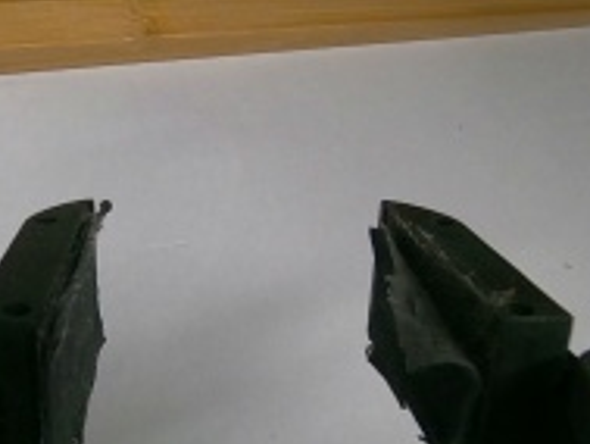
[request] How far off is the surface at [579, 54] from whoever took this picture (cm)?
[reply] 31.9
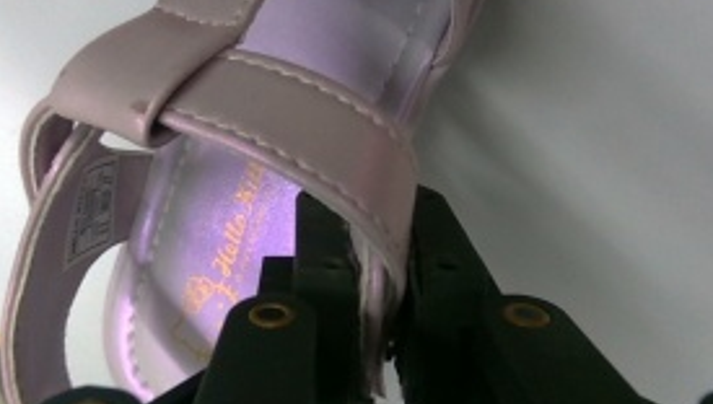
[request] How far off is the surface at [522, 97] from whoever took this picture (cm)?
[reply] 13.8
